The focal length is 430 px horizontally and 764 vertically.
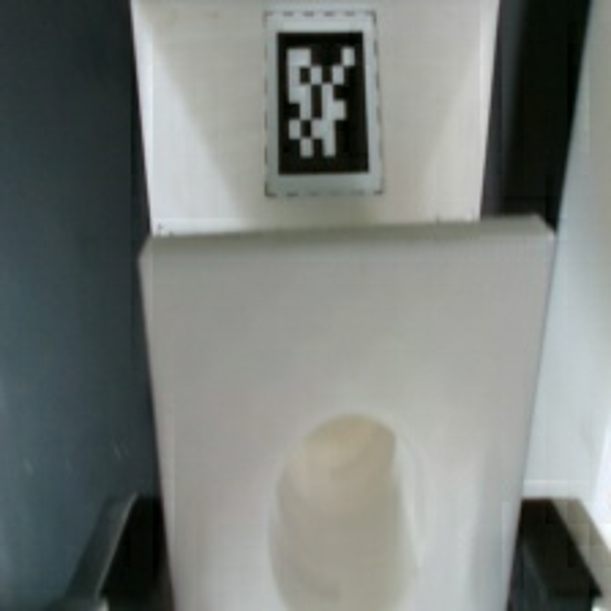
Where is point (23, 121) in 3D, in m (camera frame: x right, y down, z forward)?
(-0.074, -0.026, 0.111)

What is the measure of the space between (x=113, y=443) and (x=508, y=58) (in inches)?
5.24

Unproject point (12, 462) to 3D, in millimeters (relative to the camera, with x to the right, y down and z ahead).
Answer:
(-92, 28, 134)

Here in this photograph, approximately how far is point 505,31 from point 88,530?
0.501 feet

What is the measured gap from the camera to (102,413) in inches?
5.22

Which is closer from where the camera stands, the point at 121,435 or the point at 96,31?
the point at 96,31

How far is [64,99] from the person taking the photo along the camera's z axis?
0.364 feet

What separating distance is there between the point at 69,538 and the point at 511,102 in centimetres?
15.7

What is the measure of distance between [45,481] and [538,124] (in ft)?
0.530

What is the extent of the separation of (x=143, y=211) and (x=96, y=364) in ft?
0.104

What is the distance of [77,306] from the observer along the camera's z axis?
0.408 ft

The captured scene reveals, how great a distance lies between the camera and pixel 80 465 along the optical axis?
13.6 cm

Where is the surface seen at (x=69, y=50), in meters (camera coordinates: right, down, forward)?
(-0.060, -0.035, 0.108)

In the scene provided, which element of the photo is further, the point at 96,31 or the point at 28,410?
the point at 28,410

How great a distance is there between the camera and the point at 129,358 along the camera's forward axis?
12.9 cm

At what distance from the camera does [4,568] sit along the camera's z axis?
0.468ft

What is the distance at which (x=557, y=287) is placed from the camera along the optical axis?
0.128m

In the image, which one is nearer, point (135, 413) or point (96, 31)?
point (96, 31)

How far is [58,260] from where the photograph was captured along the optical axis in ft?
0.395

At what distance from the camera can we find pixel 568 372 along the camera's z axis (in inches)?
4.96

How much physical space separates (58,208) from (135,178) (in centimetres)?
2.1
